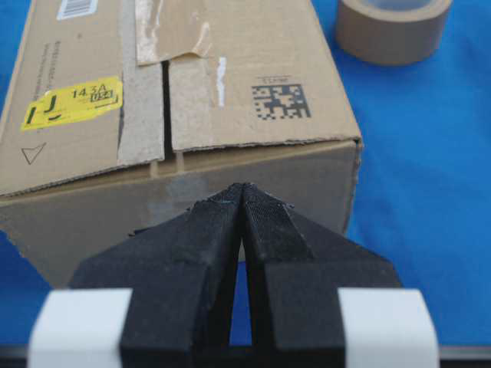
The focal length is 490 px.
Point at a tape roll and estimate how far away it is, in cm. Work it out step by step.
Location: (391, 31)
Opposite edges: (335, 32), (441, 32)
Size in pixels = 441 - 335 = 106 px
Actual size ≈ 9.7 cm
Distance from the camera = focal length × actual size / size in pixels = 490 × 9.7 / 106 = 44.8 cm
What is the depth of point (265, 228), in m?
0.100
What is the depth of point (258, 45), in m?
0.302
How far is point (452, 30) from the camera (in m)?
0.487
